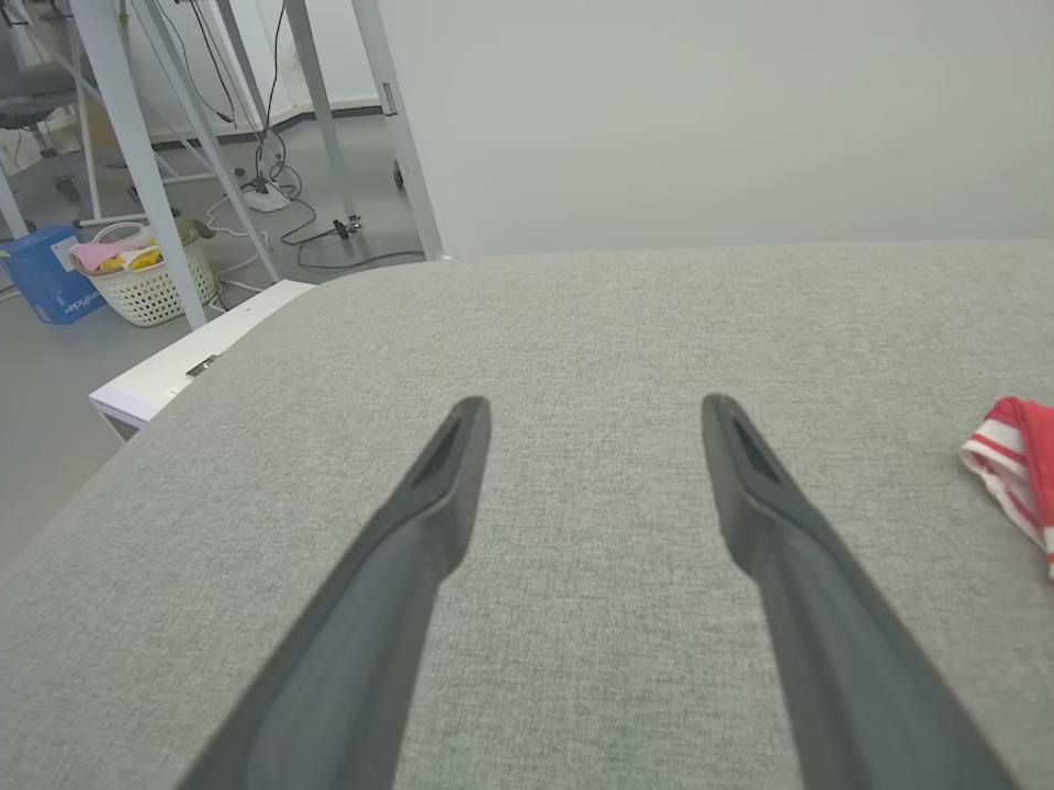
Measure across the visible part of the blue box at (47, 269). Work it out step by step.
Actual size ≈ 22.8 cm
Edge pixels: (31, 233), (72, 322)
Size in the image = √((72 - 31)² + (322 - 233)²) = 98 px
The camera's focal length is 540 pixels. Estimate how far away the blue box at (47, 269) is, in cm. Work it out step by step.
Depth = focal length × actual size / size in the image = 540 × 22.8 / 98 = 125.6 cm
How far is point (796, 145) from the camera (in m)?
0.556
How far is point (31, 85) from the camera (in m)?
1.814
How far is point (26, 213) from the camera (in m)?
2.060
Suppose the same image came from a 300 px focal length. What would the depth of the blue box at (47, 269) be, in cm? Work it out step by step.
Depth = focal length × actual size / size in the image = 300 × 22.8 / 98 = 69.8 cm
